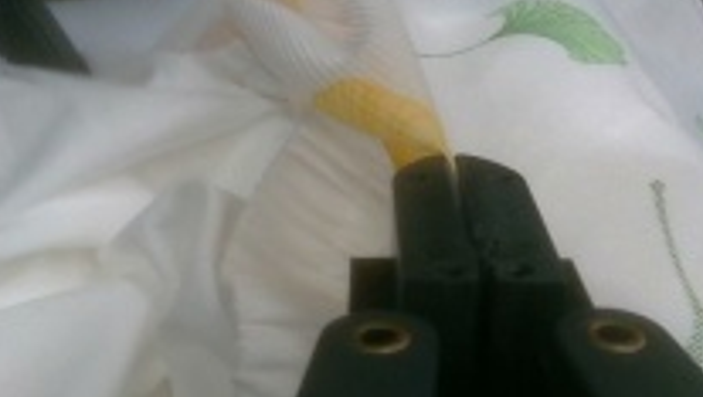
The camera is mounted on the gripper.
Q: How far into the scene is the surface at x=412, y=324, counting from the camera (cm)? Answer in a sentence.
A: The surface at x=412, y=324 sits about 7.3 cm away.
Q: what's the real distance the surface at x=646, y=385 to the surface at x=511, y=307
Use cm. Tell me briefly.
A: About 1.9 cm apart.
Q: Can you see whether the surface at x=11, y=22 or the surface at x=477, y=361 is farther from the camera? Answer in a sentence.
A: The surface at x=11, y=22 is the farther one.
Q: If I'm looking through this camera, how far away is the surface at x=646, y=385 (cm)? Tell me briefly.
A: Roughly 6.2 cm.
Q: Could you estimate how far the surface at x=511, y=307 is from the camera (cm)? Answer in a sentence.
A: I'd estimate 7.9 cm.
